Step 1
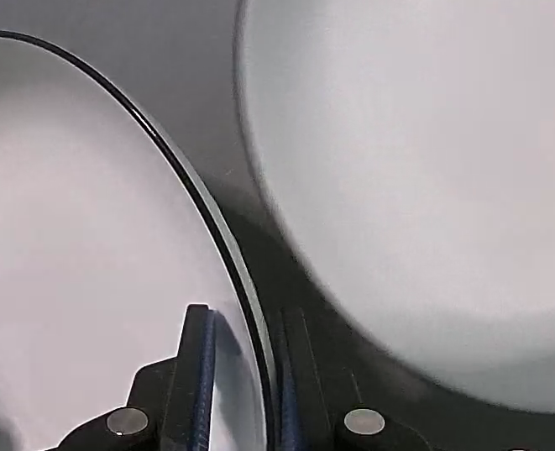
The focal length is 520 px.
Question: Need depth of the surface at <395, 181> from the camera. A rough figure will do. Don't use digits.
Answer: fourteen centimetres

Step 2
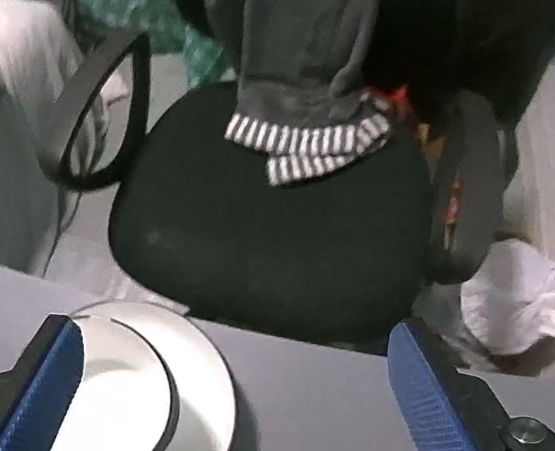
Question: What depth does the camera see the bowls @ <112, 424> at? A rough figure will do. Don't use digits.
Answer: twenty-nine centimetres

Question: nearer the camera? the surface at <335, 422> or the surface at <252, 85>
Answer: the surface at <335, 422>

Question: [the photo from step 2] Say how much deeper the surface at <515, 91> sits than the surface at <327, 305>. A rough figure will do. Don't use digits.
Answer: thirty-nine centimetres

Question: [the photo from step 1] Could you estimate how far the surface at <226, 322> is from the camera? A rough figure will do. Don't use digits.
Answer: twelve centimetres

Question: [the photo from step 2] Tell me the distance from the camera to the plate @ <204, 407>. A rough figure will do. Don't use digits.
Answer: thirty-seven centimetres

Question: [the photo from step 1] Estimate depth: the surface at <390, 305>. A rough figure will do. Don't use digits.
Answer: thirteen centimetres

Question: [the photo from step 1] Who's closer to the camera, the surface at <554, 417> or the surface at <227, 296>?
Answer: the surface at <227, 296>

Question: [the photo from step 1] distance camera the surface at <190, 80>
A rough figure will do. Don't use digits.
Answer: eighteen centimetres

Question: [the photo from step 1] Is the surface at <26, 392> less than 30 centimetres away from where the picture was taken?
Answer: yes

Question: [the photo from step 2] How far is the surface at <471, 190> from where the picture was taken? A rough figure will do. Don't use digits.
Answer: fifty-seven centimetres

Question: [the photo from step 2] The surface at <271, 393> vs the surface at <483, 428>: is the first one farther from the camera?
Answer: yes

